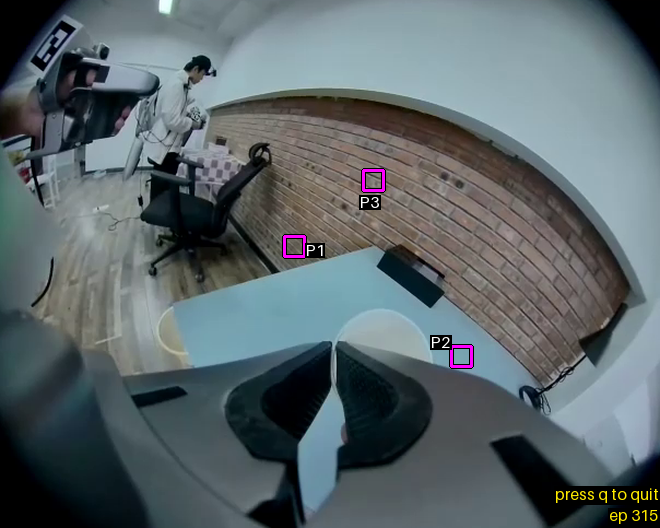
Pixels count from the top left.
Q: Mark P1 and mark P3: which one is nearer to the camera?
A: Mark P3
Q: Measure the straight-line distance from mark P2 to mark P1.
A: 45.5 inches
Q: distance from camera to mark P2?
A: 15.1 inches
